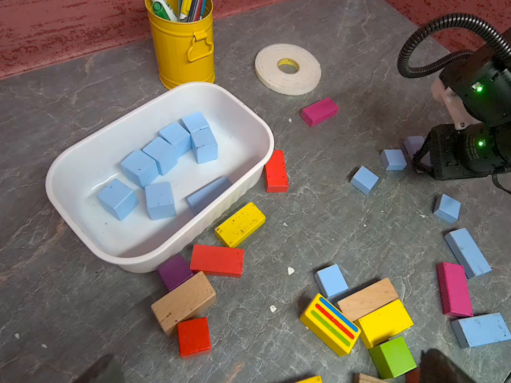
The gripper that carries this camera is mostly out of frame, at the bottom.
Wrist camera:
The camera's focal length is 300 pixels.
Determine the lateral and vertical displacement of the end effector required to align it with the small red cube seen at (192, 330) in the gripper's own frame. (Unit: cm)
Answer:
Left by 7.8 centimetres / down by 15.8 centimetres
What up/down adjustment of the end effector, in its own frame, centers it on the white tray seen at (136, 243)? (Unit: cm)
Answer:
Down by 12.3 centimetres
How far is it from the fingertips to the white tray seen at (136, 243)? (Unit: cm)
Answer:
Roughly 31.0 centimetres
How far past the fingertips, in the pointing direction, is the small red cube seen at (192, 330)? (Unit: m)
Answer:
Roughly 0.147 metres
